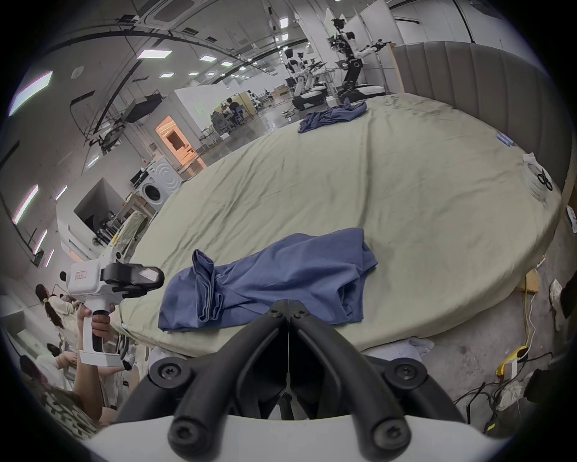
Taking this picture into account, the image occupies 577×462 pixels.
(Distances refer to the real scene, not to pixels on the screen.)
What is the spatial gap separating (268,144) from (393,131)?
592mm

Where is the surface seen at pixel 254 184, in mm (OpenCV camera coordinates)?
(-109, -153, 534)

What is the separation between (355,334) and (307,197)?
0.287 m

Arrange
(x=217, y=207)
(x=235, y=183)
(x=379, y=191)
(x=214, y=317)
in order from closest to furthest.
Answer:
(x=214, y=317)
(x=379, y=191)
(x=217, y=207)
(x=235, y=183)

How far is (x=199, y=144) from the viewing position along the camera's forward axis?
6135 millimetres

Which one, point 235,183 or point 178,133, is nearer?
point 235,183

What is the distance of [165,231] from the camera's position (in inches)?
26.54

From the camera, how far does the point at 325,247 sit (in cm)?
22.9

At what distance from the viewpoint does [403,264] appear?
0.199 metres

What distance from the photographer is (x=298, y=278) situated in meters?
0.222

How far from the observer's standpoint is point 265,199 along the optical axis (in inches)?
17.40

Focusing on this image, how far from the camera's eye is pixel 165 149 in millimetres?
5876

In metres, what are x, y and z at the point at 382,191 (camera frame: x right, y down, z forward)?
(0.184, -0.079, 0.296)

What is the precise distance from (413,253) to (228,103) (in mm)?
7829

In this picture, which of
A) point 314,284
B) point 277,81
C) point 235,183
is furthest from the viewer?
point 277,81

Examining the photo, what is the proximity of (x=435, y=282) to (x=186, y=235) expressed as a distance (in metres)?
0.651

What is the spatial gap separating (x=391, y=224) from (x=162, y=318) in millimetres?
476

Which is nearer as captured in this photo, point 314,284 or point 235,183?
point 314,284

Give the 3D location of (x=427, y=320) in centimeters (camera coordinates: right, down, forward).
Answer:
(16.6, 10.5, 14.1)

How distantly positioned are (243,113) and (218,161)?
6.582 metres

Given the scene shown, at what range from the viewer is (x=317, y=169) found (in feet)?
1.435

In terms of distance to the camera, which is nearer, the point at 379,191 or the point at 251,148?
the point at 379,191

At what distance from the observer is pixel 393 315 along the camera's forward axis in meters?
0.166
